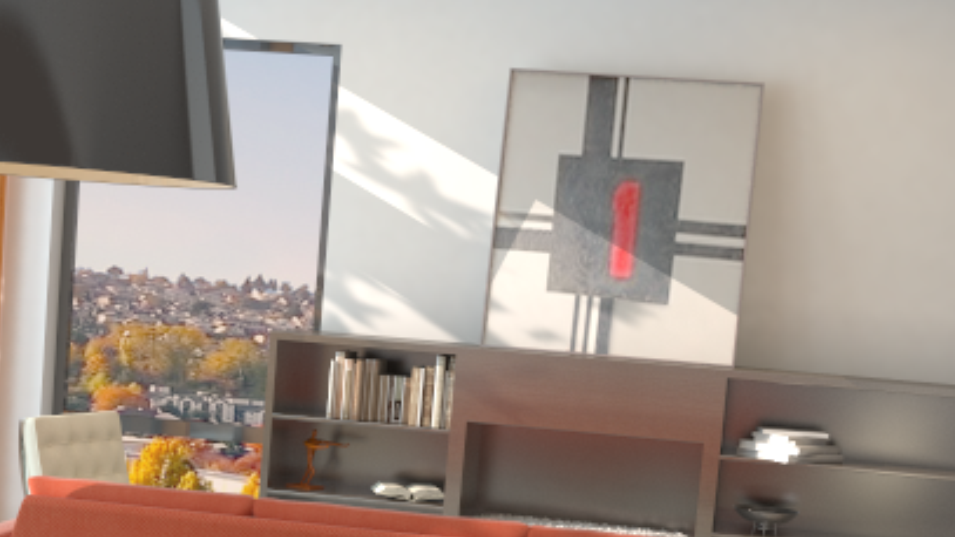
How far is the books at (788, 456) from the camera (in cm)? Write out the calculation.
Edges: (732, 456), (842, 454)
Real span ≈ 51.0 cm
Span in pixels = √((842 − 732)² + (456 − 454)²) = 110 px
Focal length ≈ 2080 px
Depth = focal length × real span ÷ span in pixels = 2080 × 51.0 ÷ 110 = 964.4 cm
